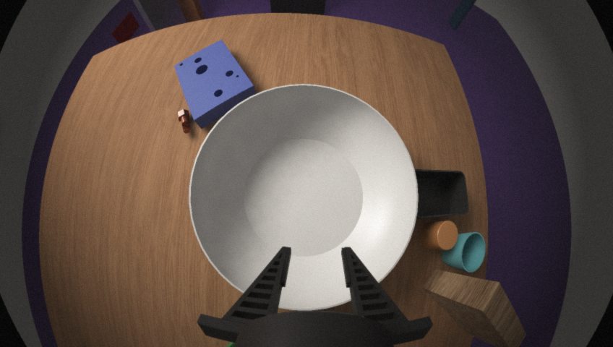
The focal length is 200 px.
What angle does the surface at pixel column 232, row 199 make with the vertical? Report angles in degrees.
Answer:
56
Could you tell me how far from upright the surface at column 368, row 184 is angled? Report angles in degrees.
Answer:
59
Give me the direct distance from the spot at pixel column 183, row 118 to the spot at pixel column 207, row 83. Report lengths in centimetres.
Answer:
6.8
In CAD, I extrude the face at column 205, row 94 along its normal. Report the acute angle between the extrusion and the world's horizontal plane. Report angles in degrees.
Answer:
90
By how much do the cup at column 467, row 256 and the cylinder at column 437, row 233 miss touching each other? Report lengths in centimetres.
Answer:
0.9
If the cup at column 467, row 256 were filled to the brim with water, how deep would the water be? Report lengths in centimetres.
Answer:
4.4
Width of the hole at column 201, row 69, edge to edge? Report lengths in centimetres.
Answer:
2.3
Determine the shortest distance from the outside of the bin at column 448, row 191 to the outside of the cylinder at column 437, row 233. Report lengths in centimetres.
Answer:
0.7
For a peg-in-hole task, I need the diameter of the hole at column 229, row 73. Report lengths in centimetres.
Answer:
1.3
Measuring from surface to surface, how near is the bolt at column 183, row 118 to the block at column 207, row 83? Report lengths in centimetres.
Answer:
0.6
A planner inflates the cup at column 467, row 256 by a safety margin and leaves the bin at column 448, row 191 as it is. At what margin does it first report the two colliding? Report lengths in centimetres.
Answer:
3.0
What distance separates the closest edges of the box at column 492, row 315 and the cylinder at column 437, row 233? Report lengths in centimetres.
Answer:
3.7
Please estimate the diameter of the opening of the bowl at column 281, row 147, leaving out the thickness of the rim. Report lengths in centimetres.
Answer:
25.5
